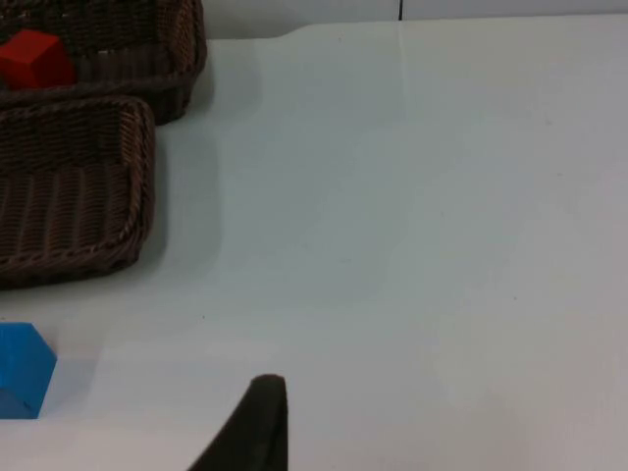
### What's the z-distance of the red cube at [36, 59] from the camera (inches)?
23.0 inches.

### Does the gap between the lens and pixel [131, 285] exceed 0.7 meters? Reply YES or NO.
NO.

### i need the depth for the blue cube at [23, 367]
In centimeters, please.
39.8 centimeters.

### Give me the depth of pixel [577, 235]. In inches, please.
19.6 inches.

